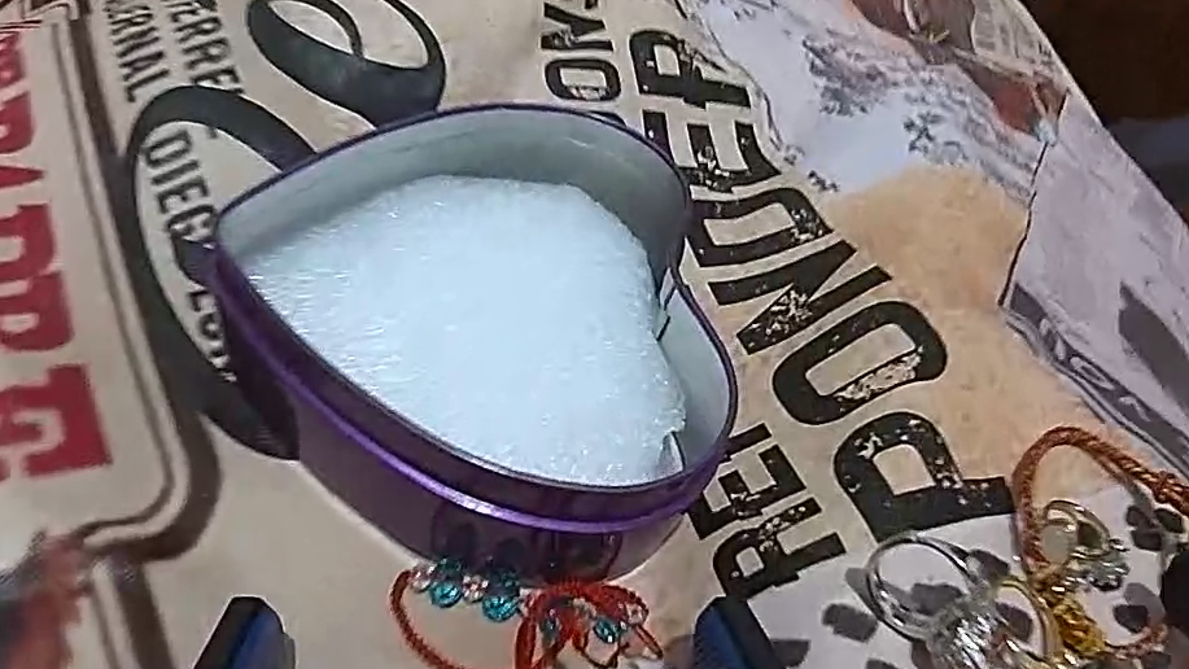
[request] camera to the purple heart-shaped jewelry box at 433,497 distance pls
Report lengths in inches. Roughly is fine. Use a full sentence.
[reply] Measured from the camera, the purple heart-shaped jewelry box at 433,497 is 5 in away.
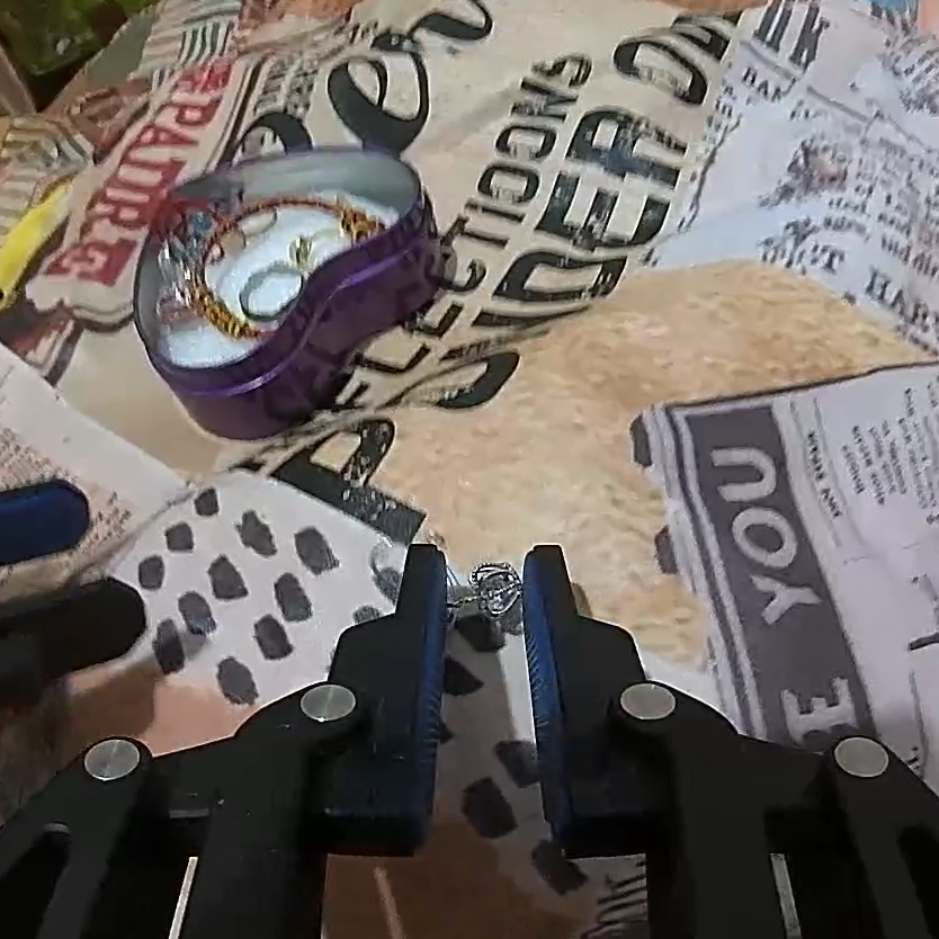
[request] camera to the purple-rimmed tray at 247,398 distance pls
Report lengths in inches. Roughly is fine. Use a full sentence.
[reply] Measured from the camera, the purple-rimmed tray at 247,398 is 7 in away.
